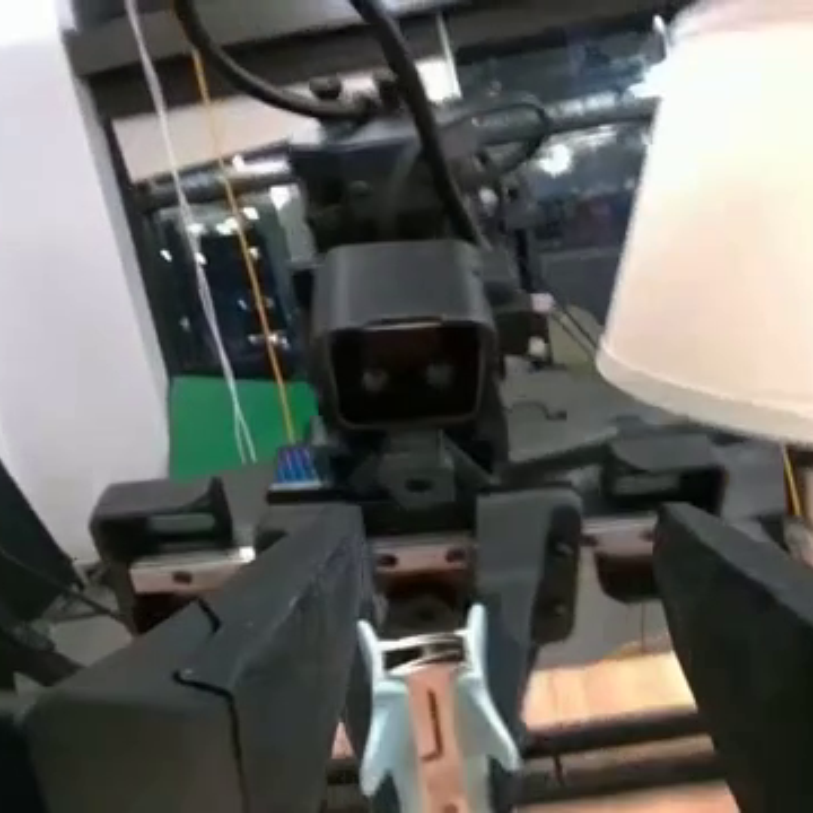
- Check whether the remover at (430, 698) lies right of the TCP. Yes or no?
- No.
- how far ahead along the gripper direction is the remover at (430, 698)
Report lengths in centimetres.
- 2.1 cm.
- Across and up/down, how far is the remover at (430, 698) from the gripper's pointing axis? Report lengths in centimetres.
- Left by 1.5 cm / down by 5.1 cm.
